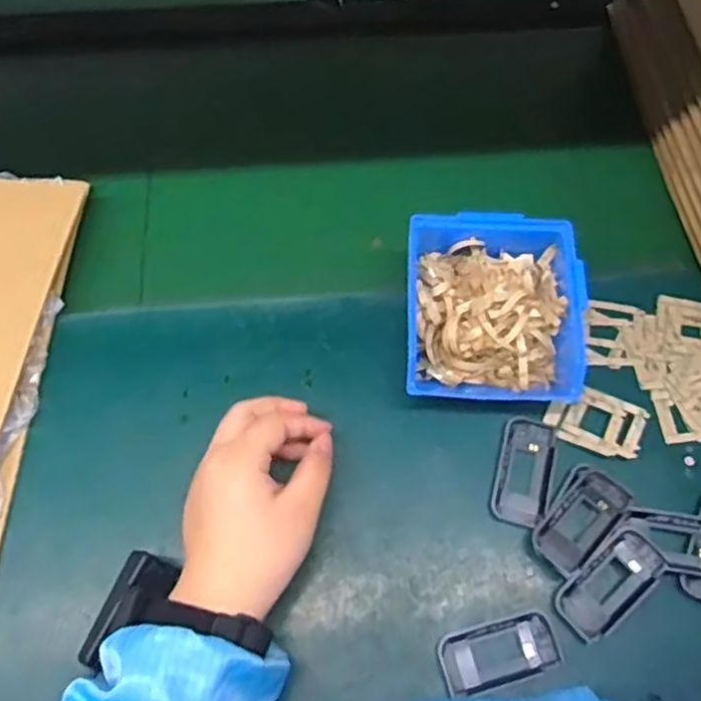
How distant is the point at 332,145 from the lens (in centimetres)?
80.4

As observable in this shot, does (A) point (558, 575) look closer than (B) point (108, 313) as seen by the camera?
Yes

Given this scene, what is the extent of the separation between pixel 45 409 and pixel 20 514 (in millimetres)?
75

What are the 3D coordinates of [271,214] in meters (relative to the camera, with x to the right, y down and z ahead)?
(-0.068, -0.117, 0.593)

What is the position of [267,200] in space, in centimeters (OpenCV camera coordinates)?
(-7.2, -13.0, 59.7)

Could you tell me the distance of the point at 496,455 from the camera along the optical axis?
0.494 m

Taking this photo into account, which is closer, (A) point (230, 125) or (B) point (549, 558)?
(B) point (549, 558)

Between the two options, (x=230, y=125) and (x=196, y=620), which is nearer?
(x=196, y=620)

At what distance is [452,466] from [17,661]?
12.30 inches

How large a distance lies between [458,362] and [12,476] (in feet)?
1.068

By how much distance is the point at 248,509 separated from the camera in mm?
413

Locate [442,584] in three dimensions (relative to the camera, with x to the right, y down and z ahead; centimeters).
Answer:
(6.2, 15.7, 46.8)

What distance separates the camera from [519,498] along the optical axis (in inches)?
19.06

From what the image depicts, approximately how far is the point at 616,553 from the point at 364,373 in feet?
0.701

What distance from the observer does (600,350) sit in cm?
52.9

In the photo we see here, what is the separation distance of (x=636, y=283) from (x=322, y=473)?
1.022 ft

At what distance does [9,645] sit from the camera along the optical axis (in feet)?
1.501

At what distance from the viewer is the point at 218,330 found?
53.8cm

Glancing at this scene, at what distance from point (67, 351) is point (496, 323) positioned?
324 mm

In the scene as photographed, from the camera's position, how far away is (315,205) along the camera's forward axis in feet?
1.969

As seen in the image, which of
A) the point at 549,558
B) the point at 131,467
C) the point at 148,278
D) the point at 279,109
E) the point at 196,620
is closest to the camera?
the point at 196,620

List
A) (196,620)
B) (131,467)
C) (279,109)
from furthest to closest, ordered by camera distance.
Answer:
(279,109), (131,467), (196,620)

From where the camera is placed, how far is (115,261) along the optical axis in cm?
57.6
